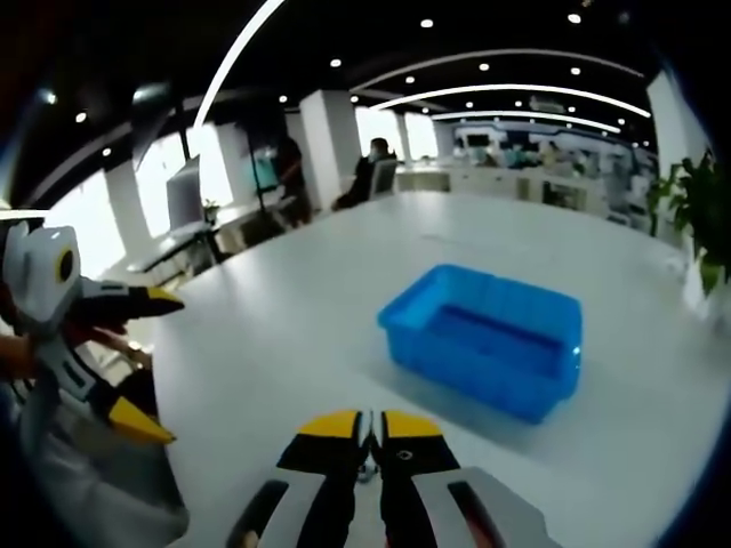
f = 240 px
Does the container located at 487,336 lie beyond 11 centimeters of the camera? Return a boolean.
true
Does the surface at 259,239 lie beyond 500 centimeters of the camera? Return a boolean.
false
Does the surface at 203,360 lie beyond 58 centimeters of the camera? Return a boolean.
false
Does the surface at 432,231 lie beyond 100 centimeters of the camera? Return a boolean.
false
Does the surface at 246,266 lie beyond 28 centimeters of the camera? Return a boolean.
true
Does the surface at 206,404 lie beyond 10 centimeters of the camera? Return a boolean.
true
